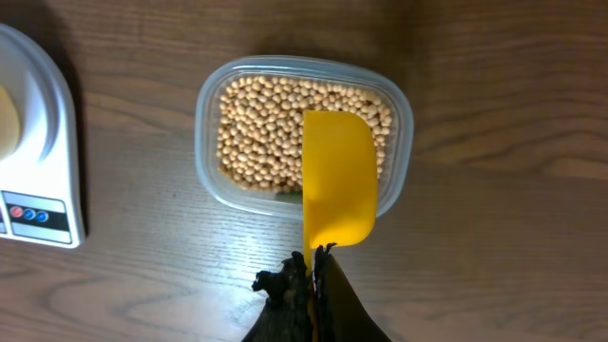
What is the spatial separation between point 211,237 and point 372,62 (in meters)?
0.244

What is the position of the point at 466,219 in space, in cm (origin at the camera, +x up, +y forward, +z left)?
(-5.2, 31.2, -16.9)

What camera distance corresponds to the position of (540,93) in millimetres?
276

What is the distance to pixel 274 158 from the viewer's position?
0.256 metres

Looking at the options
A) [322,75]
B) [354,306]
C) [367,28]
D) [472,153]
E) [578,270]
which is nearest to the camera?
[354,306]

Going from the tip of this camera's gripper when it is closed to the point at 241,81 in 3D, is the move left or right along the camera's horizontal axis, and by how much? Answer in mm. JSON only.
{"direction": "left", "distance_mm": 46}

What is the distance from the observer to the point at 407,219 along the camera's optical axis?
0.316m

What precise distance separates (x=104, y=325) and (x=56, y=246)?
11.4cm

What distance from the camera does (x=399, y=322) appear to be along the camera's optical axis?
34.8 cm

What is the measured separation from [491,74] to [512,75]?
0.018m

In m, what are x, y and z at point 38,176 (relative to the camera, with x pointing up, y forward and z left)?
(-0.007, 0.304, 0.262)

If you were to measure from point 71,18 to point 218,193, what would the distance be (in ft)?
0.732

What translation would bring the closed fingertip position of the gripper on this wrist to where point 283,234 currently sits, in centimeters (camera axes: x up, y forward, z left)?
(-3.4, 23.4, 1.8)

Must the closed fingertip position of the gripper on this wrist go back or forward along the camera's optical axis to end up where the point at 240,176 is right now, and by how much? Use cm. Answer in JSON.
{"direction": "forward", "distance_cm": 16.4}

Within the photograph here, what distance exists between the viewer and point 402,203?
1.022 feet

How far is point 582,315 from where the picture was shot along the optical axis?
0.331 metres

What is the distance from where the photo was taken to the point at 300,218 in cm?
25.0

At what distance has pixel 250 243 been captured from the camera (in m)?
0.335

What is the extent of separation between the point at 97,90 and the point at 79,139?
0.184 feet

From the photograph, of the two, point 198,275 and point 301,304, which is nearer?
point 301,304

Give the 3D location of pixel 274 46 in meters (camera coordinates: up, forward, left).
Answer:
(0.112, 0.281, 0.025)

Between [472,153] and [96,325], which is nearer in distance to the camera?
[472,153]

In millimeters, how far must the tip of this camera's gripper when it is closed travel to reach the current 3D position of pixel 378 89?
165

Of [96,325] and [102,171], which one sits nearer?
[102,171]

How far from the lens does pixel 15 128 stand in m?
0.262

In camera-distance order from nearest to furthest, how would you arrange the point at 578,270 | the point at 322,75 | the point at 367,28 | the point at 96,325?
the point at 322,75 → the point at 367,28 → the point at 578,270 → the point at 96,325

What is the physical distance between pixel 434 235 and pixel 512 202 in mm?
81
